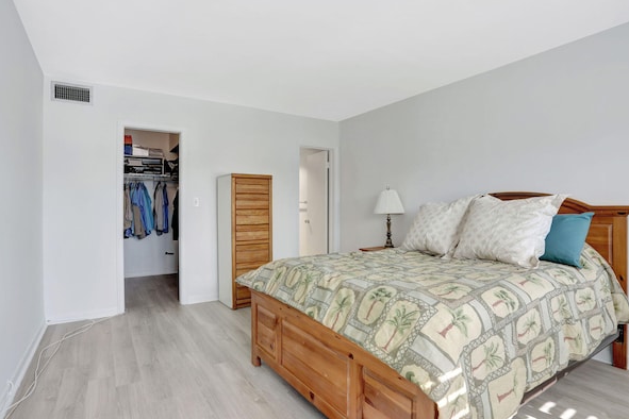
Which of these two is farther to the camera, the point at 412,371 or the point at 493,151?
the point at 493,151

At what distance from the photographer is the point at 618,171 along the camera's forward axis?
2421mm

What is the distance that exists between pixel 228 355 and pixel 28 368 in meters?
1.35

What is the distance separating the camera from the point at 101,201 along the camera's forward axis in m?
3.69

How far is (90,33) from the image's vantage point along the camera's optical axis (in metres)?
2.60

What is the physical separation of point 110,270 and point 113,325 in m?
0.61

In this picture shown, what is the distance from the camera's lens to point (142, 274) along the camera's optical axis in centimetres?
569

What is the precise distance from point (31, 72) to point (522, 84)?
4013 mm

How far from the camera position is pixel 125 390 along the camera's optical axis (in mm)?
2220

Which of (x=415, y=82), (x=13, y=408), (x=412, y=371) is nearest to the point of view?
(x=412, y=371)

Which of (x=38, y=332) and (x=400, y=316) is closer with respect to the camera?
(x=400, y=316)

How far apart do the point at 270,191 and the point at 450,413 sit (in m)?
3.23

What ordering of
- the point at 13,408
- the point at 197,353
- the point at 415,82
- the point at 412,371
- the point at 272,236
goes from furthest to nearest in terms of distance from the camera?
the point at 272,236
the point at 415,82
the point at 197,353
the point at 13,408
the point at 412,371

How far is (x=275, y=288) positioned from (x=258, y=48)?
6.13 ft

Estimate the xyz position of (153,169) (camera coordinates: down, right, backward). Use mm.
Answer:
(-590, -2363, -5277)

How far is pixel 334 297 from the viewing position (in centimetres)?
180

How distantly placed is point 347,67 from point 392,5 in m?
1.02

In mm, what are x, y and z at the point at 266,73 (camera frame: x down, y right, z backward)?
(-1288, -452, -3362)

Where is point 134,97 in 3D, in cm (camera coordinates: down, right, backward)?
(-120, -192, -382)

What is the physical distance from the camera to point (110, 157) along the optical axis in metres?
3.72

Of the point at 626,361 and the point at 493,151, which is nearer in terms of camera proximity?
the point at 626,361

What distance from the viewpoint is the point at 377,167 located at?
4.51 metres

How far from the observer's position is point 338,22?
7.89ft
